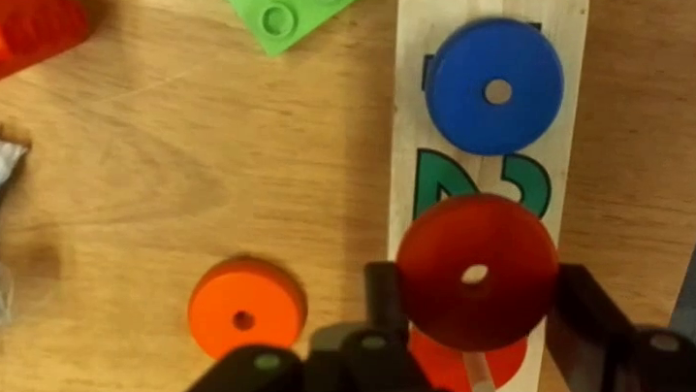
Measured from the camera, the spot at (x=203, y=284) is 232 mm away.
The distance between the lens and the spot at (x=132, y=105) is 218 mm.
Measured from the camera, the spot at (x=147, y=348) is 247 mm away.
A string stretched from the spot at (x=352, y=71) to the spot at (x=420, y=187) would measure 42 mm.
Of the spot at (x=304, y=381) and the spot at (x=646, y=71), the more distant from the viewpoint is the spot at (x=646, y=71).
